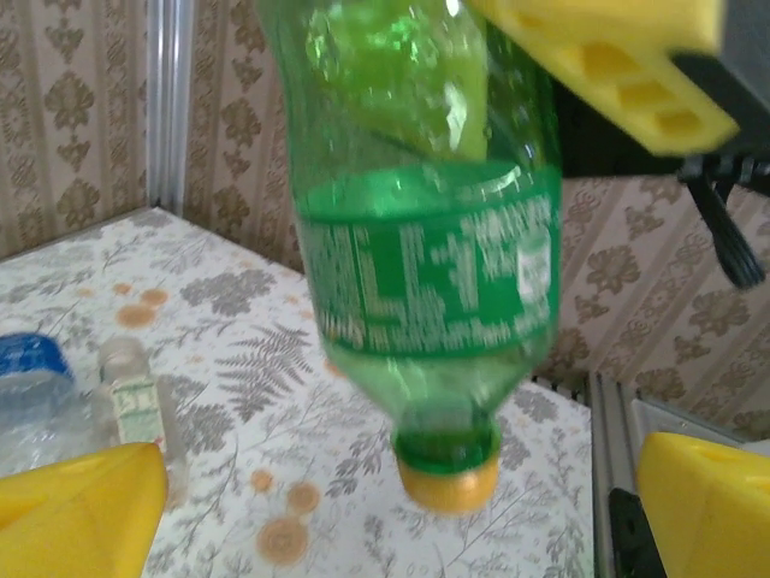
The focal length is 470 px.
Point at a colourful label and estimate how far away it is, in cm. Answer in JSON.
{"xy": [455, 283], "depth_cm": 8.9}
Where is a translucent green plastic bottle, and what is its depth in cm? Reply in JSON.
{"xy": [426, 177], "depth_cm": 8.3}
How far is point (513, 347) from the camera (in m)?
0.099
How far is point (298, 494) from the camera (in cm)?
40.1
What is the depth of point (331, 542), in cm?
37.4
